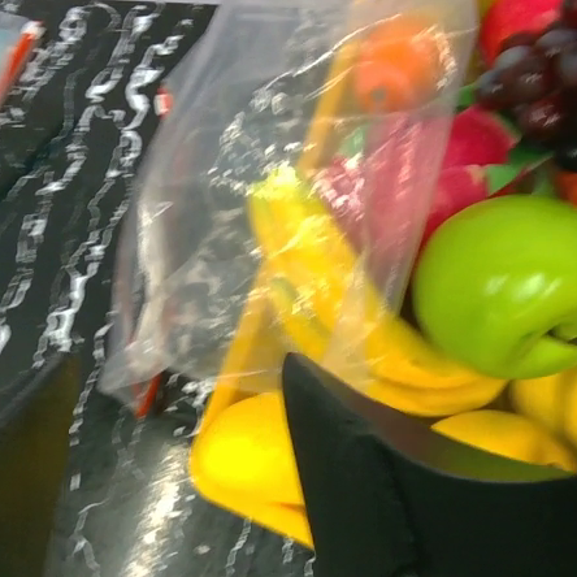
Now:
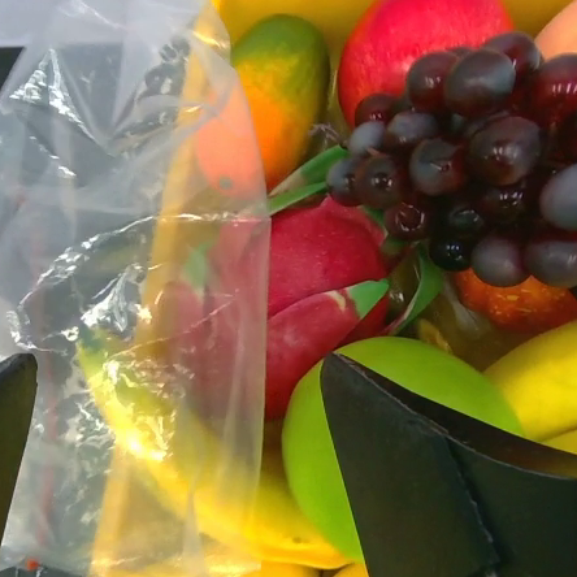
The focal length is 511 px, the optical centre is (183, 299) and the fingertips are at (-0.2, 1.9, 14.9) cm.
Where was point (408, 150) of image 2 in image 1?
[554, 57]
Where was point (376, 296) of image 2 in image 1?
[507, 179]
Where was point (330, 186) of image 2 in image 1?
[478, 89]
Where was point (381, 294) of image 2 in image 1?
[511, 178]
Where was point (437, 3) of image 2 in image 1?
out of view
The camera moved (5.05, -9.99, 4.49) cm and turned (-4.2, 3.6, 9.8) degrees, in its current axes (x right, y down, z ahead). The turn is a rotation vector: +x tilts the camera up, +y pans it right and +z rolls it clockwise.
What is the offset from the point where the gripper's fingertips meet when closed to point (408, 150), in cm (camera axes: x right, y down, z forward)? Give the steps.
Match in image 1: (554, 57)
Lens distortion: small
Corrected for the turn = (554, 57) rotated by (4.2, -3.6, -9.8) degrees = (472, -38)
Shift in y = -38 - 150 = -188 px
Pixels from centre = -38 - 299 = -337 px
Depth = (focal length * move down - pixels from centre * move ahead) / shift = (511 * (-9.99) - (-337) * 4.49) / (-188) = (-5104.89 - (-1513.13)) / (-188) = -3591.76 / (-188) = 19.1 cm
Right of the camera = (x - centre x) * depth / focal length = (408 - 183) * 19.1 / 511 = 8.4 cm
Down from the camera = (y - centre y) * depth / focal length = (150 - 299) * 19.1 / 511 = -5.6 cm
Offset = (right, down, depth) - fingertips = (8.4, -5.6, 19.1) - (-0.2, 1.9, 14.9) = (8.6, -7.5, 4.2) cm
Between the fingers? no
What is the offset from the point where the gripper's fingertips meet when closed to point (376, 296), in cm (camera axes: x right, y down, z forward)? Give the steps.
Match in image 1: (507, 179)
Lens distortion: small
Corrected for the turn = (507, 179) rotated by (4.2, -3.6, -9.8) degrees = (443, 93)
Shift in y = 93 - 296 = -203 px
Pixels from centre = 93 - 299 = -206 px
Depth = (focal length * move down - pixels from centre * move ahead) / shift = (511 * (-9.99) - (-206) * 4.49) / (-203) = (-5104.89 - (-924.94)) / (-203) = -4179.95 / (-203) = 20.6 cm
Right of the camera = (x - centre x) * depth / focal length = (376 - 183) * 20.6 / 511 = 7.8 cm
Down from the camera = (y - centre y) * depth / focal length = (296 - 299) * 20.6 / 511 = -0.1 cm
Offset = (right, down, depth) - fingertips = (7.8, -0.1, 20.6) - (-0.2, 1.9, 14.9) = (8.0, -2.0, 5.7) cm
Between the fingers? no
